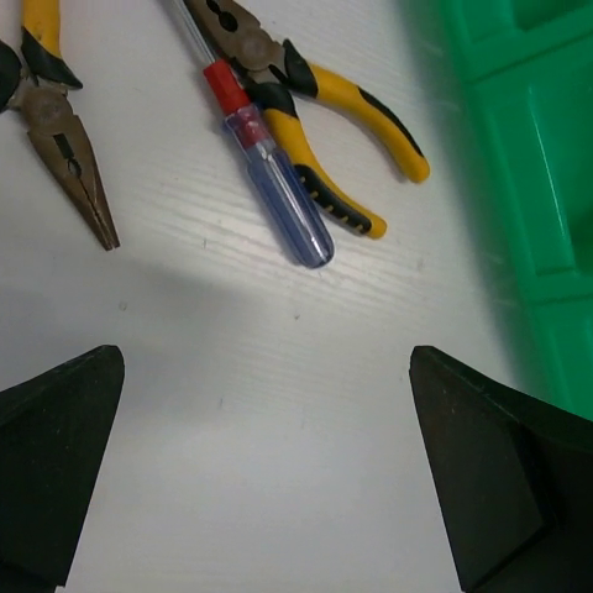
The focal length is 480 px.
the pliers at (x=273, y=71) distance along gripper axis: 13.6 cm
the green tray at (x=583, y=145) sideways distance from gripper: right: 18.8 cm
gap fingertips the screwdriver at (x=295, y=215): 9.6 cm
lens-to-green tray at (x=583, y=145) distance: 29.0 cm
